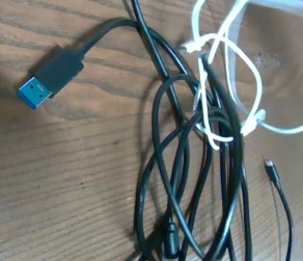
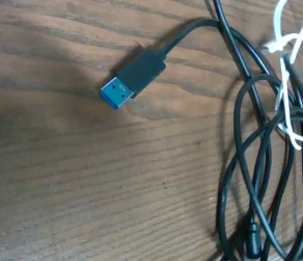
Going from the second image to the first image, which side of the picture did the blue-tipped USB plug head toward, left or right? Left.
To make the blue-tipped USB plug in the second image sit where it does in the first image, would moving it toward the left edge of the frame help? Yes.
